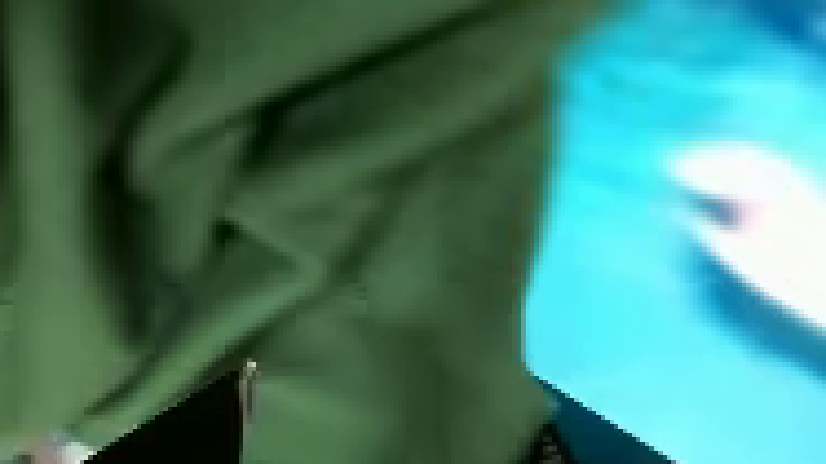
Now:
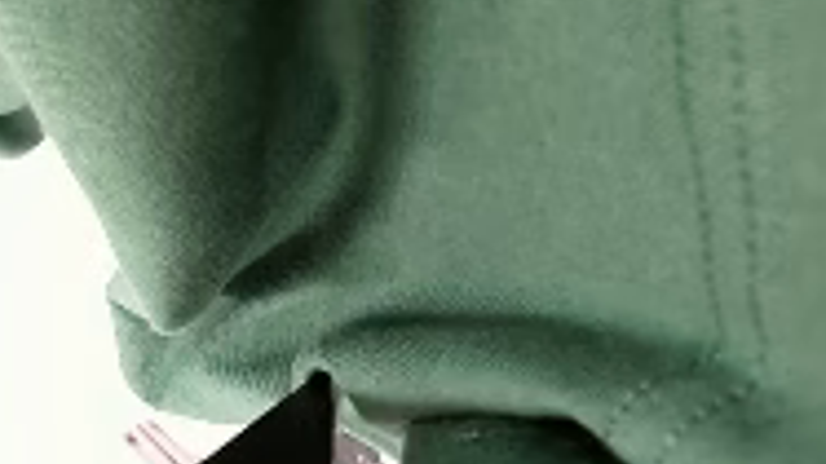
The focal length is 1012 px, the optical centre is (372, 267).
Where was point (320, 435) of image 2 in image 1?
on the gripper
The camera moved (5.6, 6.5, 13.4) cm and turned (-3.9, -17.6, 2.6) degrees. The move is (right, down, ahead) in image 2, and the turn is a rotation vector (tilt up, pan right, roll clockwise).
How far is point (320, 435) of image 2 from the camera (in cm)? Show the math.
Same point in image 1: it moves with the camera, so can't triangulate
Estimated depth ≈ 14.0 cm
